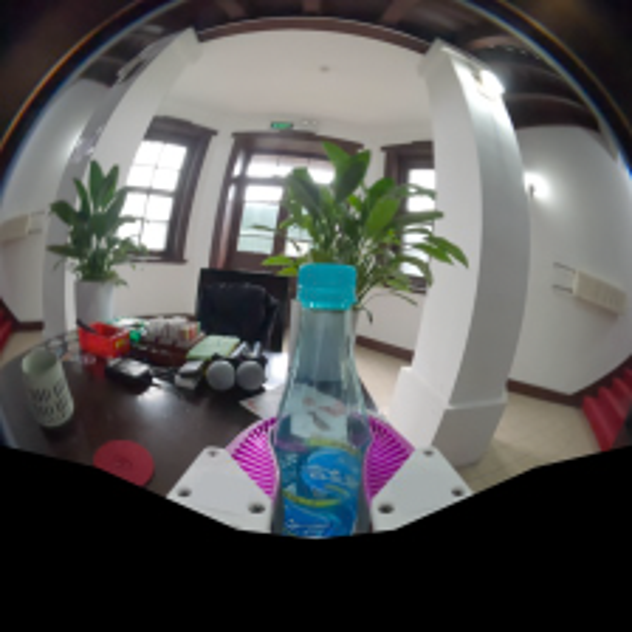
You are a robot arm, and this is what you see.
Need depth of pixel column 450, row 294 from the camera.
Depth: 42.6 in.
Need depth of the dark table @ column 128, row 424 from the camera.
Depth: 9.4 in.
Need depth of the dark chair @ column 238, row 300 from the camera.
Depth: 37.1 in.
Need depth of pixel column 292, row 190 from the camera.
Depth: 19.6 in.
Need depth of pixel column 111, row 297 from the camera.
Depth: 21.2 in.
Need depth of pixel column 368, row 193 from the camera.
Depth: 20.0 in.
